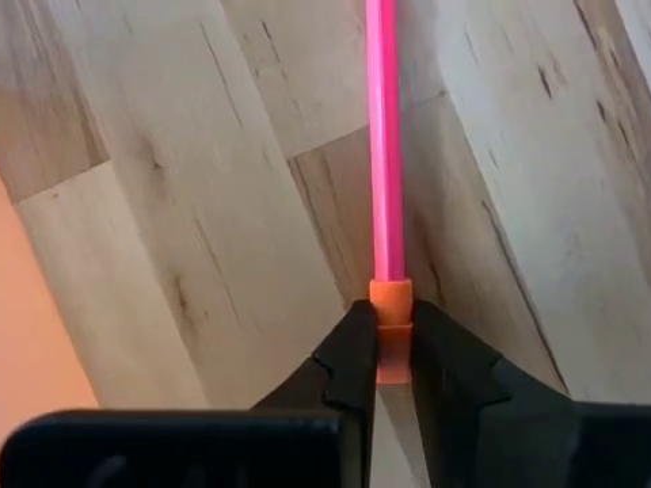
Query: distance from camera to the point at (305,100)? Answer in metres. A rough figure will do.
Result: around 0.11 m
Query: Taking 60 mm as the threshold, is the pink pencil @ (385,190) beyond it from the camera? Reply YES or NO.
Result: YES
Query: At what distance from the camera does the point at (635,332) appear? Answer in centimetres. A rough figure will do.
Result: around 10 cm
